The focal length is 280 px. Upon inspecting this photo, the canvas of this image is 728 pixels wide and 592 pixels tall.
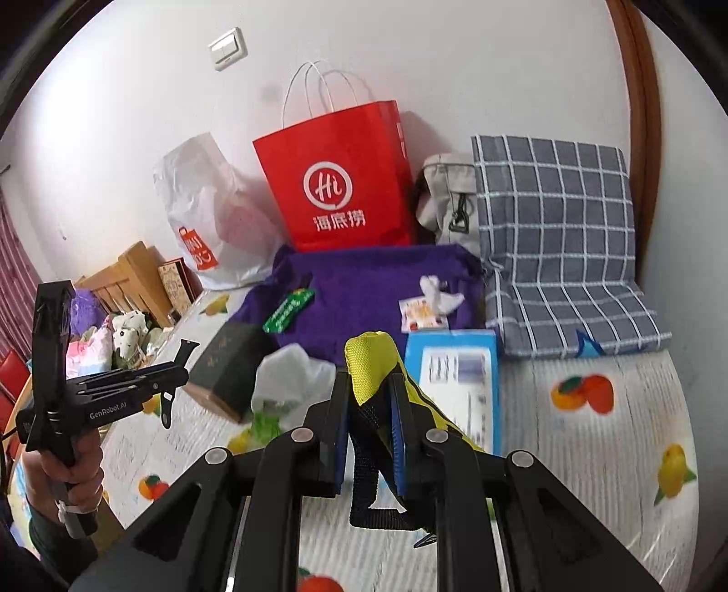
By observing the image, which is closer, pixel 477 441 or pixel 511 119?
pixel 477 441

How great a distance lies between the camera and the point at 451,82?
355 millimetres

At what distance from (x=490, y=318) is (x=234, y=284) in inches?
19.24

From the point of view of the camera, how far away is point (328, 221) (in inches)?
18.49

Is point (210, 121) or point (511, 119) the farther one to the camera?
point (210, 121)

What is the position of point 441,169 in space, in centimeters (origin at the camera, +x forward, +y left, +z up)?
(37.9, -10.9, 21.3)

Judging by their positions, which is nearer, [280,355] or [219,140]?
[280,355]

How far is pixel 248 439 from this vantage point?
289mm

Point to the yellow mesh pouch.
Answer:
(371, 364)

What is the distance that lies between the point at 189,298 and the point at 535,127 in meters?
1.10

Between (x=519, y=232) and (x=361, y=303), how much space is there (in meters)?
0.25

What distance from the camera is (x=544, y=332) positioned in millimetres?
274

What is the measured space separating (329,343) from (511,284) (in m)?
0.26

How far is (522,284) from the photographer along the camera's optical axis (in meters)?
0.35

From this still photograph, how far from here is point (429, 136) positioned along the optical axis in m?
0.44

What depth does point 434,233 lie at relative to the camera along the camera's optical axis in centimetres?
50.0

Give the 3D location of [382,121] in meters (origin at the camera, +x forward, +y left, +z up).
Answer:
(0.337, -0.018, 0.269)

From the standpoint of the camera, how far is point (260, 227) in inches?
19.77
